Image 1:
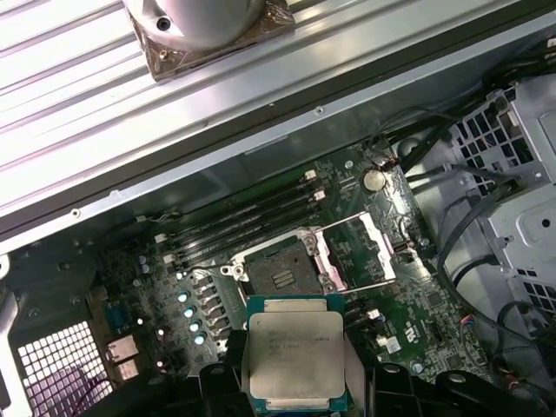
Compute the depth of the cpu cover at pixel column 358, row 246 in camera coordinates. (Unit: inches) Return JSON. {"result_in": 12.6}
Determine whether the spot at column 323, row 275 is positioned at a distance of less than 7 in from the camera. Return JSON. {"result": false}
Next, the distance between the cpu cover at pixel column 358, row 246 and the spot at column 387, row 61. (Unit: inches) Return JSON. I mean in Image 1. {"result_in": 7.1}
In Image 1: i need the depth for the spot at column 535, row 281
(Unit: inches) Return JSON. {"result_in": 11.9}
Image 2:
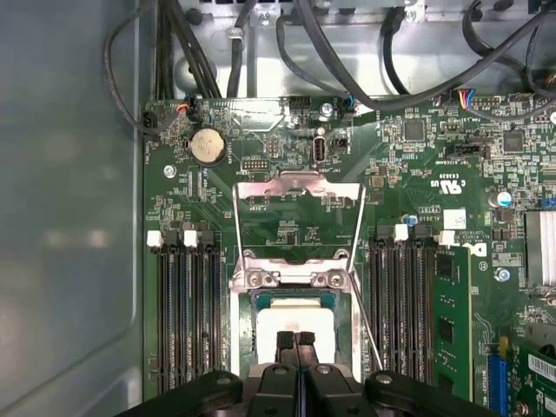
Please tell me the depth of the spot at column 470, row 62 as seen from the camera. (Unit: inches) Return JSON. {"result_in": 8.5}
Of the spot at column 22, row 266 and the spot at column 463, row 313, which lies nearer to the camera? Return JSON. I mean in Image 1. {"result": "spot at column 22, row 266"}
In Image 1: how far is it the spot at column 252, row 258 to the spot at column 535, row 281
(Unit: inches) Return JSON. {"result_in": 10.0}
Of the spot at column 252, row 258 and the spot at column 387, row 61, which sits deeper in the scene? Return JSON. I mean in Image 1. {"result": "spot at column 252, row 258"}
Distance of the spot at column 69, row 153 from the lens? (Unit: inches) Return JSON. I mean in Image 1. {"result_in": 14.0}
